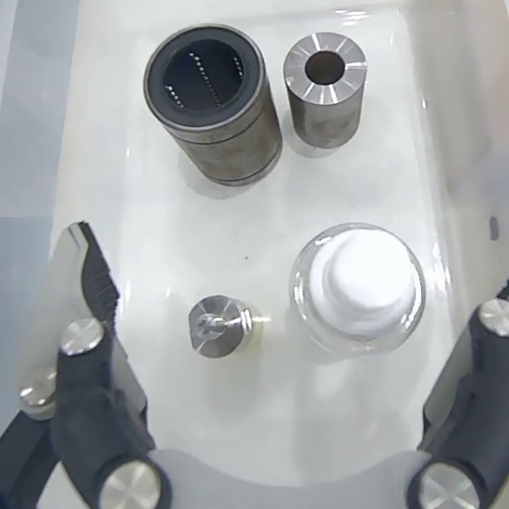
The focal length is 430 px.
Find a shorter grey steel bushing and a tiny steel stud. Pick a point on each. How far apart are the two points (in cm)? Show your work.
Shorter grey steel bushing: at (327, 99), depth ≈ 18.8 cm
Tiny steel stud: at (220, 326), depth ≈ 16.9 cm
Difference across the image ≈ 10.4 cm
Depth difference = 18.8 − 16.9 = 1.9 cm
Straight-line distance = √(difference across the image² + depth difference²) = √(10.4² + 1.9²) = 10.6 cm
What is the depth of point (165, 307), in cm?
21.8
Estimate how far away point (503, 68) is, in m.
0.15
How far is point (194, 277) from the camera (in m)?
0.22
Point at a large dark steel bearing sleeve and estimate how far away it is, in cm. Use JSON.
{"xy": [212, 112], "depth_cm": 16.9}
